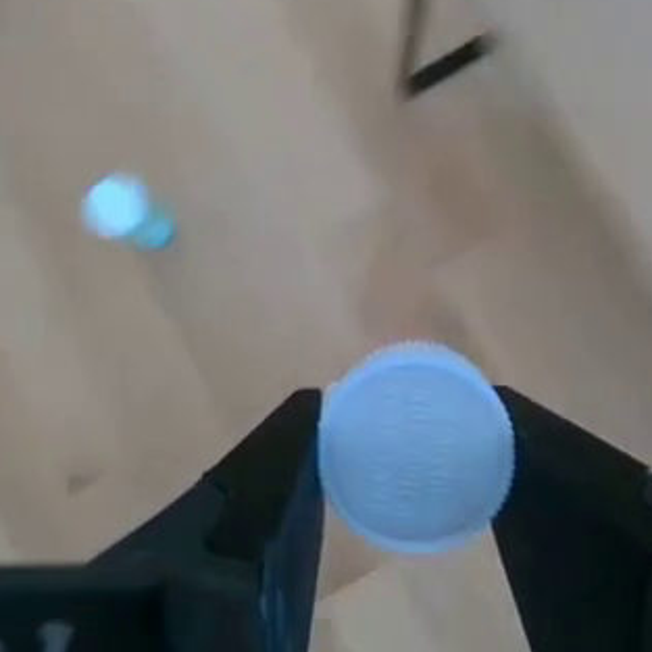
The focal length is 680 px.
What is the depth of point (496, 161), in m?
0.373
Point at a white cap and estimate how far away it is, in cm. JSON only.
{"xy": [115, 205], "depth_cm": 32.4}
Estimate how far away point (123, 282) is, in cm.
38.4
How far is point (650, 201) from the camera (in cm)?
22.0
